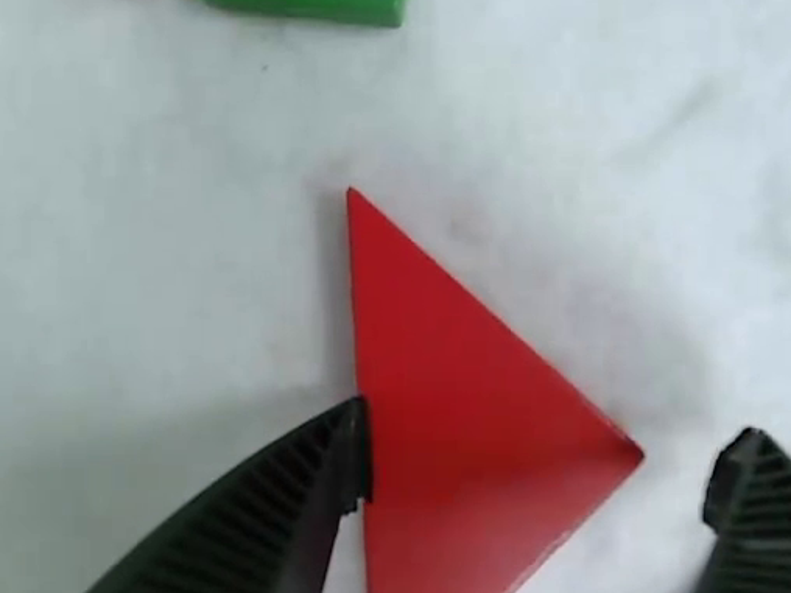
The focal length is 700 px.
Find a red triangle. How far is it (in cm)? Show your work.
Position in the image: (495, 456)
Opposite edges: (374, 440), (615, 427)
Span in the image = sqrt((615 - 374)^2 + (440 - 427)^2) = 241 px
True span ≈ 4.3 cm
Distance = focal length * true span / span in the image = 700 * 4.3 / 241 = 12.5 cm
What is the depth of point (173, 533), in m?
0.092
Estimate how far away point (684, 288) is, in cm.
13.0
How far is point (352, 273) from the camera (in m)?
0.127
